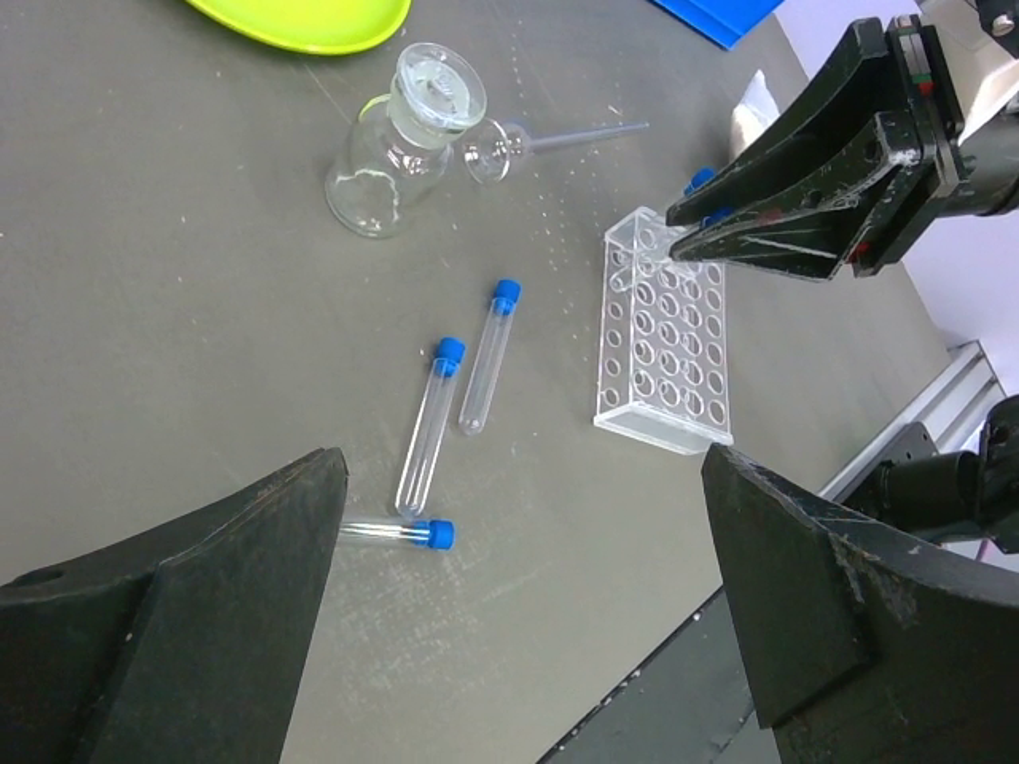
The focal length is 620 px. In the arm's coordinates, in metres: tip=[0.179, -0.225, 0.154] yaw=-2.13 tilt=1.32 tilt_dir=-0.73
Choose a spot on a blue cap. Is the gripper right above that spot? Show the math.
Blue cap: pixel (507, 290)
Where the gripper would land: (344, 539)
Error right in the image ≈ 0.067 m
Error up in the image ≈ 0.134 m
Image right, in the arm's axes = (cos(yaw), sin(yaw)) = (cos(-2.13), sin(-2.13)) = (-0.531, -0.848)
Image up, in the arm's axes = (-sin(yaw), cos(yaw)) = (0.848, -0.531)
Move = error right × image right + error up × image up = 0.067 × (-0.531, -0.848) + 0.134 × (0.848, -0.531) = (0.078, -0.128) m
New position = tip + move = (0.179, -0.225) + (0.078, -0.128) = (0.257, -0.353) m
Length of the move = √(0.078² + (-0.128)²) = 0.150 m
Lined up (within 0.02 m)? 0.150 ≥ 0.02, so no
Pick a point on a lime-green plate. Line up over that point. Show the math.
Lime-green plate: pixel (327, 27)
Where the gripper would land: (344, 539)
Error right in the image ≈ -0.045 m
Error up in the image ≈ 0.256 m
Image right, in the arm's axes = (cos(yaw), sin(yaw)) = (cos(-2.13), sin(-2.13)) = (-0.531, -0.848)
Image up, in the arm's axes = (-sin(yaw), cos(yaw)) = (0.848, -0.531)
Move = error right × image right + error up × image up = -0.045 × (-0.531, -0.848) + 0.256 × (0.848, -0.531) = (0.241, -0.098) m
New position = tip + move = (0.179, -0.225) + (0.241, -0.098) = (0.420, -0.323) m
Length of the move = √(0.241² + (-0.098)²) = 0.260 m
Lined up before the move (within 0.02 m)? 0.260 ≥ 0.02, so no
